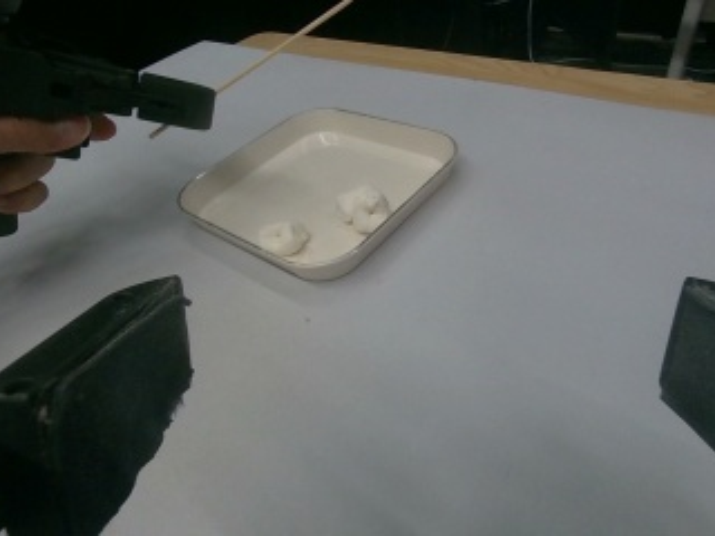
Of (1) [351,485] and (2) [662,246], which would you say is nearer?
(1) [351,485]

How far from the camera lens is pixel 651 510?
0.527 ft

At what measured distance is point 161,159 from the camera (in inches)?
16.21

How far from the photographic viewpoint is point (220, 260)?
301mm

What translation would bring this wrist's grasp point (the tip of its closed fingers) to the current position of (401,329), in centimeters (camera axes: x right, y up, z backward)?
(0.9, -2.4, -12.5)

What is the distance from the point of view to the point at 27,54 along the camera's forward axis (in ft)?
0.748

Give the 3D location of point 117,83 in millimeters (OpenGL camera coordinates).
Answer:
(-123, 95, -253)

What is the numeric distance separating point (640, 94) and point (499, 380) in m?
0.315

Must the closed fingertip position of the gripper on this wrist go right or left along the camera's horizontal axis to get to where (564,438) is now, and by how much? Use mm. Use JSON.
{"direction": "right", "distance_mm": 67}

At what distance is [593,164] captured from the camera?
1.009 ft

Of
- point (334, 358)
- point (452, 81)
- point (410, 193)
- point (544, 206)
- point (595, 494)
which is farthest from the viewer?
point (452, 81)

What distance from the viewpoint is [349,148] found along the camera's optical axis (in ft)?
1.212

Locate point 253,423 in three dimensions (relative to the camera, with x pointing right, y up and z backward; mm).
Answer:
(-45, -68, -214)

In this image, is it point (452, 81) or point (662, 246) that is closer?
point (662, 246)

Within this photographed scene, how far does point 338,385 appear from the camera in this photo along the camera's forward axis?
0.220m

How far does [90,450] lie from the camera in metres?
0.063

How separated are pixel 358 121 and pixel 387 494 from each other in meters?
0.274

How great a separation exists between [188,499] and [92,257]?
196 mm

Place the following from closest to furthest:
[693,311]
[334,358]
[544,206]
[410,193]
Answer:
[693,311]
[334,358]
[544,206]
[410,193]

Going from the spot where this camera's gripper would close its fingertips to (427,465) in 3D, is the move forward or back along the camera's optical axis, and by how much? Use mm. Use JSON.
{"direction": "forward", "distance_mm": 75}

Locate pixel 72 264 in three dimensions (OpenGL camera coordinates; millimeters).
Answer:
(-186, 2, -323)

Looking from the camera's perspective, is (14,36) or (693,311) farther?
(14,36)

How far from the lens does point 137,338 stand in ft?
0.234

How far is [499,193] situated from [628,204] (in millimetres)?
74

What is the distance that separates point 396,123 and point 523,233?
132 mm

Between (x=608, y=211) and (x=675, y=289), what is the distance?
0.212 ft

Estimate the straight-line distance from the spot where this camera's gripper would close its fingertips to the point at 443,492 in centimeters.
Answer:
10.3
